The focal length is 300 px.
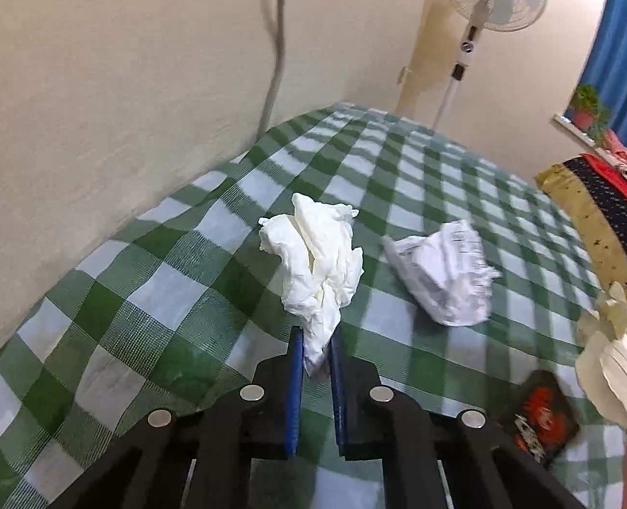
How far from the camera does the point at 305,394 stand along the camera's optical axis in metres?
0.136

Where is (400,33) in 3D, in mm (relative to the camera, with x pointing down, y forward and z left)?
(-646, 674, -251)

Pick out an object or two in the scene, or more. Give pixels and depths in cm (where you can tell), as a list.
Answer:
- crumpled printed paper (444, 274): 18.5 cm
- black wrapper (544, 418): 13.5 cm
- green checked tablecloth (133, 313): 12.4 cm
- cream wall (74, 114)
- crumpled white tissue (318, 255): 12.3 cm

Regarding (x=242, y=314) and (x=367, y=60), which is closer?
(x=242, y=314)

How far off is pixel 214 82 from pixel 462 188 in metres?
0.315

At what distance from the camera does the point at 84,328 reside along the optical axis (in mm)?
118

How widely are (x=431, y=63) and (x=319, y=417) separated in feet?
4.909

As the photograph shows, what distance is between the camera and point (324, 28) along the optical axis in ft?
0.975

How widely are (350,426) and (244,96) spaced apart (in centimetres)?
26.9

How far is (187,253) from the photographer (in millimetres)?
154

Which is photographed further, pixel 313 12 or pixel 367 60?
pixel 367 60

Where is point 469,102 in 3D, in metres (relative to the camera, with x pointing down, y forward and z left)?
(-0.725, 1.155, -0.734)

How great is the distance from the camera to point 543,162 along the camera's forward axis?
1.160 meters

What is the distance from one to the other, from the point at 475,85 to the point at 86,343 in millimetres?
1544

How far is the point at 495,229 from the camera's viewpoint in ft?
0.955

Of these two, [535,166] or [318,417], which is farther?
[535,166]

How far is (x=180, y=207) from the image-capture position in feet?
0.635

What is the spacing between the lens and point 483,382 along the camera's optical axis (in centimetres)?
15.9
